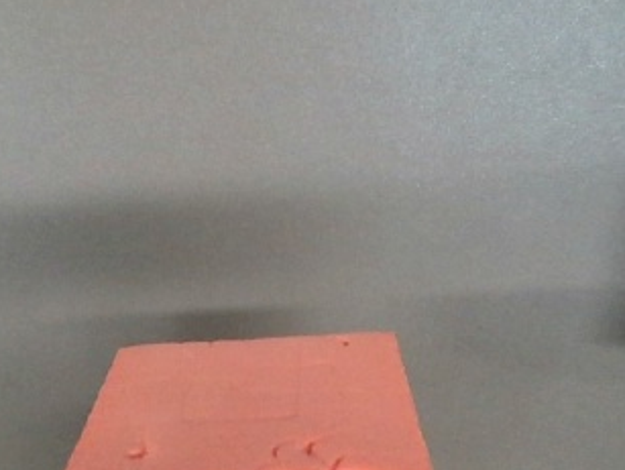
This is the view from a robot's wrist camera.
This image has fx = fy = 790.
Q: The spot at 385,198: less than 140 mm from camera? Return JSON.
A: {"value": false}
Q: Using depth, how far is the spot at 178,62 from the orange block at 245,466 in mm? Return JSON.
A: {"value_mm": 170}
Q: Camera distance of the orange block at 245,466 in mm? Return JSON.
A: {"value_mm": 127}
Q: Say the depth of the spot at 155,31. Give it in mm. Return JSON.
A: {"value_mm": 263}
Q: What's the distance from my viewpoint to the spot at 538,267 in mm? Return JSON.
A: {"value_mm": 267}
